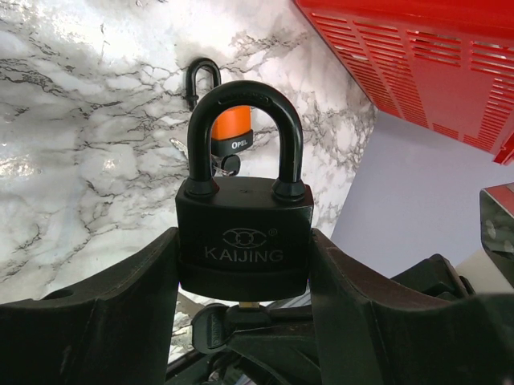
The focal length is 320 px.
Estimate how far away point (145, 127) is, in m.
0.24
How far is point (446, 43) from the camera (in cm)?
24.0
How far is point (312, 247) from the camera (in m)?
0.12
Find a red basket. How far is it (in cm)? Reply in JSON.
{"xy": [432, 60], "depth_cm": 28.2}
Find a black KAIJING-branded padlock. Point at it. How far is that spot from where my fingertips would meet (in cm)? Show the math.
Where the fingertips would meet: pixel (245, 236), depth ≈ 14.9 cm
Black KAIJING-branded padlock: pixel (245, 226), depth ≈ 11.8 cm
Ahead = object depth - fingertip depth = 11.8 - 14.9 = -3.1 cm
Right of the fingertips ≈ 0.1 cm
Down from the fingertips ≈ -0.7 cm
Straight-line distance = sqrt(ahead^2 + right^2 + down^2) = sqrt((-3.1)^2 + 0.1^2 + (-0.7)^2) = 3.2 cm
